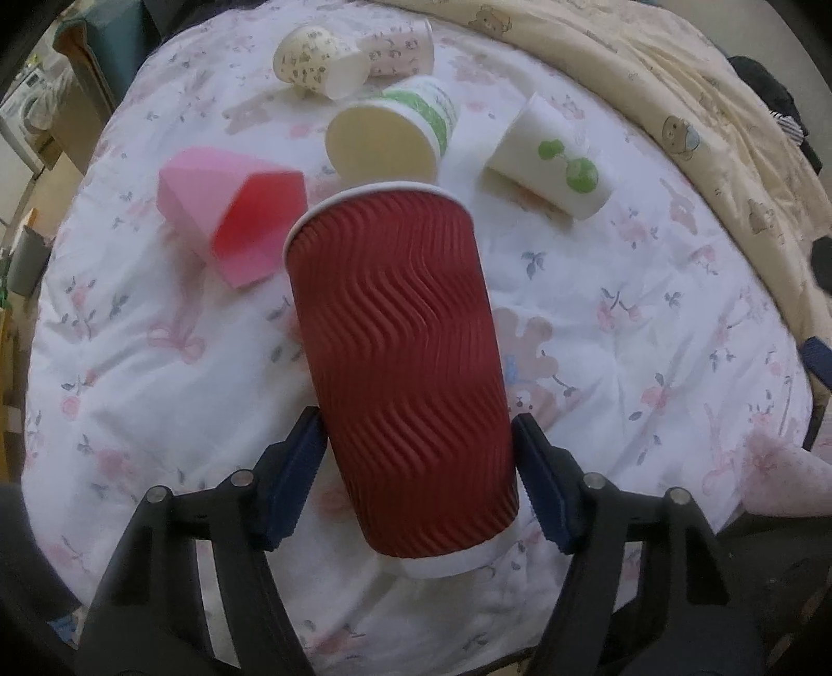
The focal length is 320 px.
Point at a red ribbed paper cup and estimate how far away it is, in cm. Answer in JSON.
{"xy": [401, 364], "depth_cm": 8.8}
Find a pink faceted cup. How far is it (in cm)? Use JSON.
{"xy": [229, 219], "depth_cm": 11.7}
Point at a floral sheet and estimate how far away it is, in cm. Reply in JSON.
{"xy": [650, 338], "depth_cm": 17.9}
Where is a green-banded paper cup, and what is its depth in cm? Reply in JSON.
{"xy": [395, 130], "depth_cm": 14.2}
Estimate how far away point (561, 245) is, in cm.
19.7
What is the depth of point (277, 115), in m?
0.211
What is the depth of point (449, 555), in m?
0.083
